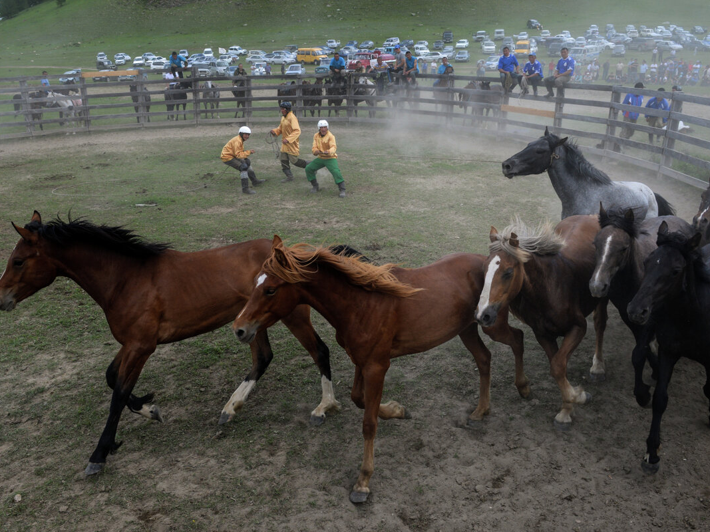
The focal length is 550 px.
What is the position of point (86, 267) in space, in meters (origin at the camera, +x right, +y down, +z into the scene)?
(-2.09, 0.01, 4.38)

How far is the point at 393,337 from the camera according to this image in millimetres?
3927

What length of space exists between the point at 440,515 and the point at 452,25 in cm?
6388

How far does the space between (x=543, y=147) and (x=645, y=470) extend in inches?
177

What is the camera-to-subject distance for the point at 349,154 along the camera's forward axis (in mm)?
14471

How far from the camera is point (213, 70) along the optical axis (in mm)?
39551

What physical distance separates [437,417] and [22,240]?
11.5ft

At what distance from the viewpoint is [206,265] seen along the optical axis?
15.1 ft

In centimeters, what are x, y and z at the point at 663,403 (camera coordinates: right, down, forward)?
(219, 98, 387)

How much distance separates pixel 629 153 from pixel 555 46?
115ft

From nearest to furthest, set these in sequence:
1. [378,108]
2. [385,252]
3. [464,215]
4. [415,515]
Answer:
[415,515] < [385,252] < [464,215] < [378,108]

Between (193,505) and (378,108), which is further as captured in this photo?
(378,108)

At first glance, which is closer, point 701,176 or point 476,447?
point 476,447

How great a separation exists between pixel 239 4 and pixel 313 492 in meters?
72.8

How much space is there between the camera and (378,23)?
61.4m

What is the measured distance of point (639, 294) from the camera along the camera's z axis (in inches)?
148

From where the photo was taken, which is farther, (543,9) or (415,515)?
(543,9)

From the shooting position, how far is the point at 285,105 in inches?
464

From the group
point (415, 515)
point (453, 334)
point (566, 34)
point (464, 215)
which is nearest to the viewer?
point (415, 515)

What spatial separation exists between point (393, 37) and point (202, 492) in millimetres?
54049

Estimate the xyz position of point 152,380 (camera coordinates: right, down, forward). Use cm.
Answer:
(-189, 106, 523)

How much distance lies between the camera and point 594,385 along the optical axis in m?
4.94

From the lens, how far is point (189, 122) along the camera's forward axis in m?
19.0
